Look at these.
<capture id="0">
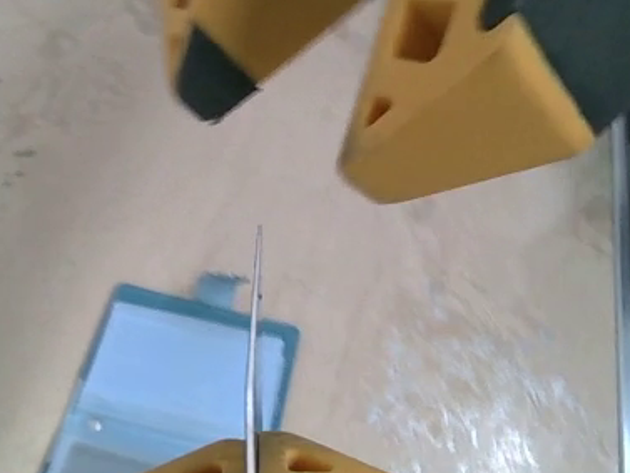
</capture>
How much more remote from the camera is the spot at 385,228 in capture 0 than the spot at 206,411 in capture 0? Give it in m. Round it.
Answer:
Approx. 0.09 m.
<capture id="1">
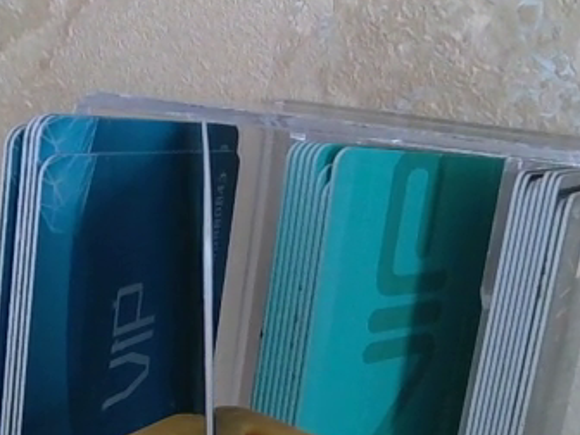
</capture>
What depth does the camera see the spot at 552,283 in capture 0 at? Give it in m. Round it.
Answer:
Approx. 0.41 m.
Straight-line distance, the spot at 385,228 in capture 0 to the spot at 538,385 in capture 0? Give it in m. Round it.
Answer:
Approx. 0.12 m.
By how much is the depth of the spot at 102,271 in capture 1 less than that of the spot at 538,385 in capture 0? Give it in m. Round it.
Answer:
0.27 m.
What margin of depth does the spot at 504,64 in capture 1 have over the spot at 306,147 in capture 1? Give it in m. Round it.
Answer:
Approx. 0.05 m.
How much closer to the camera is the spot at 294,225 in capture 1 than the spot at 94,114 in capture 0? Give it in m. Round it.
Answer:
0.32 m.
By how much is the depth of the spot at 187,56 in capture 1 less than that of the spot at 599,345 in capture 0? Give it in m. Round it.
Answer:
0.23 m.
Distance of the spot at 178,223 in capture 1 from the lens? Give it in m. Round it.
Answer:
Approx. 0.11 m.
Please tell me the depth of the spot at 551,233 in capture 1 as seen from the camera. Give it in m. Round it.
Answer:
Approx. 0.10 m.
